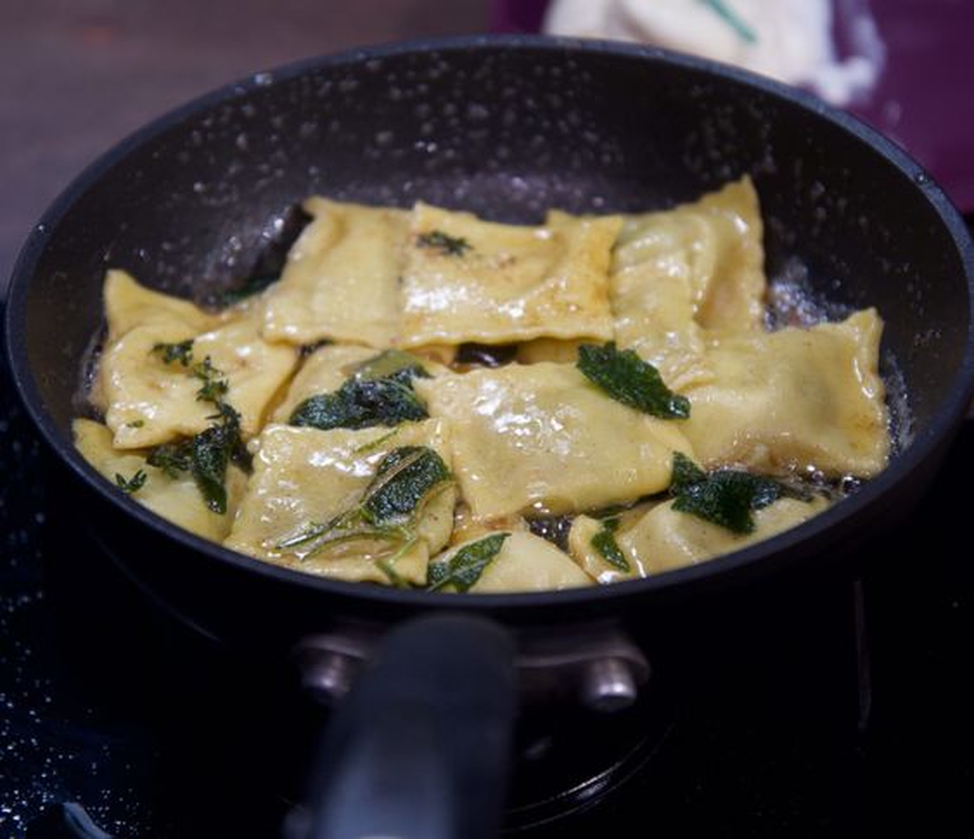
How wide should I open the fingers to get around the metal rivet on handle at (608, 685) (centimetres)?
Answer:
about 1.1 cm
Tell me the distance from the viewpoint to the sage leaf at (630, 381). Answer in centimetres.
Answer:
about 49.8 cm
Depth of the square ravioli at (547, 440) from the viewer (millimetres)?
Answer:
about 484 mm
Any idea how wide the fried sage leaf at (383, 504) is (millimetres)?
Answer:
about 17 mm
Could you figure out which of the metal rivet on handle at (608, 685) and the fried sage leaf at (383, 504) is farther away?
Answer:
the fried sage leaf
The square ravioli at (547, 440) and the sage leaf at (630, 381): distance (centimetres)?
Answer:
about 3.0 cm
